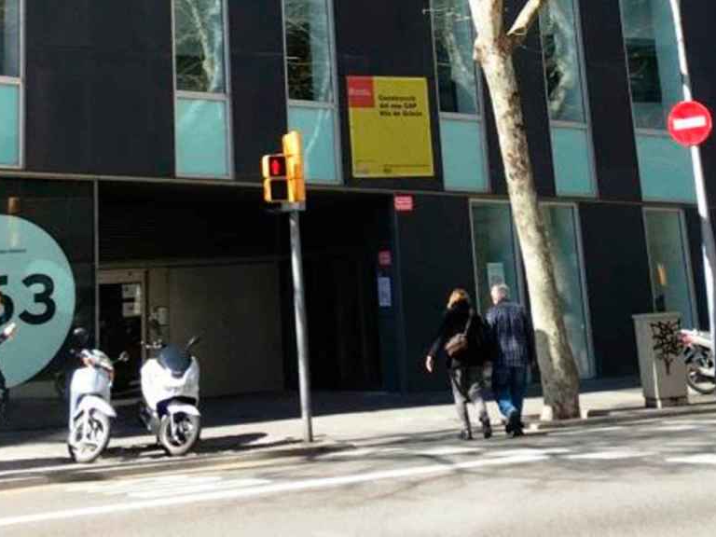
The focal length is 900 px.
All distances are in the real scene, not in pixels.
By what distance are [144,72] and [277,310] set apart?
6114mm

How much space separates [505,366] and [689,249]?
9.91 m

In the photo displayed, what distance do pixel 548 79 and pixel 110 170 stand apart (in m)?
9.09

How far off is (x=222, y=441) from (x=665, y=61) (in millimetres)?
13593

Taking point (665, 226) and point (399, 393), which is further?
point (665, 226)

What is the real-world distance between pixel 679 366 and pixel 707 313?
20.5 feet

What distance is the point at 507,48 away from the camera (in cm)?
1230

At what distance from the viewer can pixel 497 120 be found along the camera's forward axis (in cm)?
1249

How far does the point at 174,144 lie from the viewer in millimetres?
13681

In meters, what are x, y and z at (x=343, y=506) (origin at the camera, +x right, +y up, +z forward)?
(-0.11, -1.77, 6.72)

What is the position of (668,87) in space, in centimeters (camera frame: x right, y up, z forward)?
(659, 385, 1949)

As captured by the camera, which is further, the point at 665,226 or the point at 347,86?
the point at 665,226

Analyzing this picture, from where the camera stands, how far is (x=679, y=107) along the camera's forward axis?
14.4 m

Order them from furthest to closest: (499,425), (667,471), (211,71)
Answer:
(211,71), (499,425), (667,471)

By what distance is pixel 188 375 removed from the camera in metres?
10.1

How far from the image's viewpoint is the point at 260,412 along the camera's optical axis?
13769 millimetres

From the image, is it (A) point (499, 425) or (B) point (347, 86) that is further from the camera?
(B) point (347, 86)

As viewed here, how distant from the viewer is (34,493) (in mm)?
8068

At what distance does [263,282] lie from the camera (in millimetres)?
17982

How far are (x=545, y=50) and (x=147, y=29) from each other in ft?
26.9

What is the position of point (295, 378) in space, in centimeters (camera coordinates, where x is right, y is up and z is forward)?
(-124, -217, 1768)

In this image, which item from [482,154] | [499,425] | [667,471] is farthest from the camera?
[482,154]

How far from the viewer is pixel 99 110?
13.1 m
